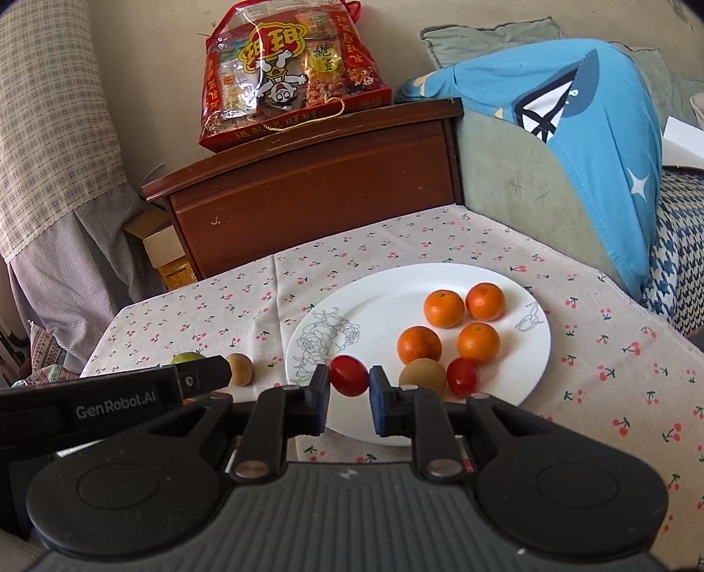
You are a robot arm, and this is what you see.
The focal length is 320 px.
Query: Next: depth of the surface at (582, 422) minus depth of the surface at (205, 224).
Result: -314 mm.
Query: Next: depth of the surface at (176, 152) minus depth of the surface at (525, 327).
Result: 531 mm.
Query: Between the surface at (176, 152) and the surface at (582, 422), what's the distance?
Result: 979 mm.
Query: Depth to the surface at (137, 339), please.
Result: 364 mm.
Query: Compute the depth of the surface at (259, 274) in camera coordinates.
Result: 427 mm.
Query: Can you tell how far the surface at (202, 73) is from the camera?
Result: 653 mm.
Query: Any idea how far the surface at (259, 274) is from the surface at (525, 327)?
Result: 329 mm.
